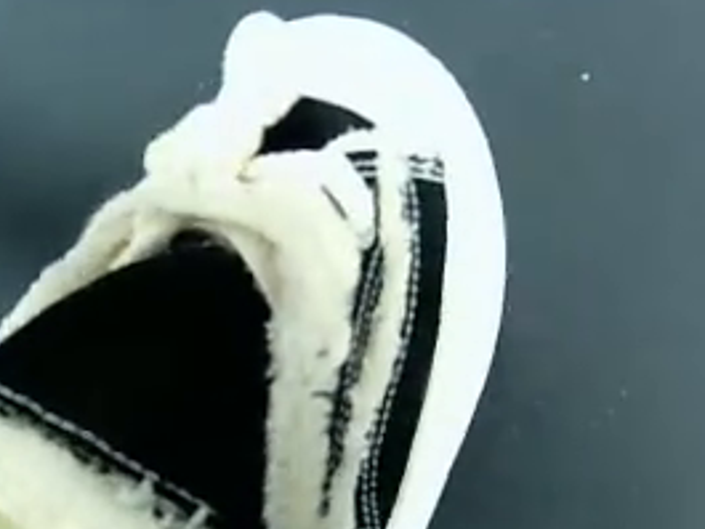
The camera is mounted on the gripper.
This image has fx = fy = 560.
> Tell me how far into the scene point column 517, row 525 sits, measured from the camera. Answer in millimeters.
187
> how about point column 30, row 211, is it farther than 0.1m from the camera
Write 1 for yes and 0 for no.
1
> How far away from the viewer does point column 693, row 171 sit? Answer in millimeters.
219
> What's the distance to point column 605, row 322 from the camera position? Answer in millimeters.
203
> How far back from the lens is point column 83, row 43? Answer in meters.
0.24
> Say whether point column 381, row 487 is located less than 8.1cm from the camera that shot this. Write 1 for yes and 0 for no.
0
